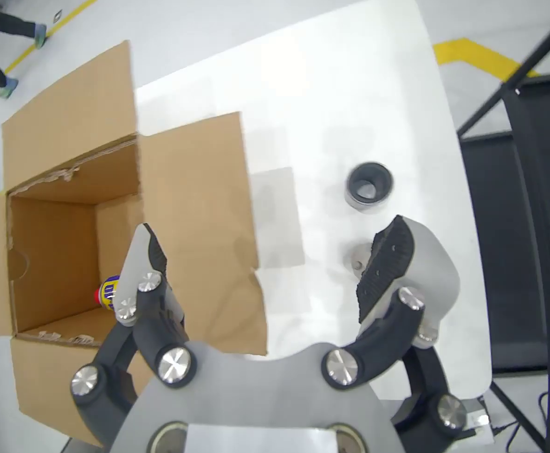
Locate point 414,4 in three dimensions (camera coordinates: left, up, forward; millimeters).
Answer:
(-215, 340, 295)

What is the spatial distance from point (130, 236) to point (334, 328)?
41.0 centimetres

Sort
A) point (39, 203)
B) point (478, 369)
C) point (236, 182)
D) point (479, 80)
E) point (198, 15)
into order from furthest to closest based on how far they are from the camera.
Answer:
point (198, 15) → point (479, 80) → point (39, 203) → point (478, 369) → point (236, 182)

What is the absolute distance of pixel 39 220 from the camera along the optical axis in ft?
1.151

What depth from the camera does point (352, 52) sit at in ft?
1.060

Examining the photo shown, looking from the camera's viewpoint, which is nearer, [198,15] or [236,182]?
[236,182]

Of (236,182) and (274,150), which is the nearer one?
(236,182)

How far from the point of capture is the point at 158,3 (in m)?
1.319

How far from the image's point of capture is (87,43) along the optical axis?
1.529 m

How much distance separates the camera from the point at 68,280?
390 millimetres

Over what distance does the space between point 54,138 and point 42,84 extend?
2.606m

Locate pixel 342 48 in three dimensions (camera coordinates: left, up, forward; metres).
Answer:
(-0.107, 0.283, 0.327)

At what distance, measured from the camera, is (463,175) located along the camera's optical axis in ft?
0.932

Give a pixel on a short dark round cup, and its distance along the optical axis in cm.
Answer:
[370,188], 31.1 cm

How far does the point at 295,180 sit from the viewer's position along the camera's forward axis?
13.78 inches

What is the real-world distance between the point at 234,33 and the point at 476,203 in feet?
4.722

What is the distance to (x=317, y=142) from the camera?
340 millimetres

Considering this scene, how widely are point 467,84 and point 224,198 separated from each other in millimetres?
1219
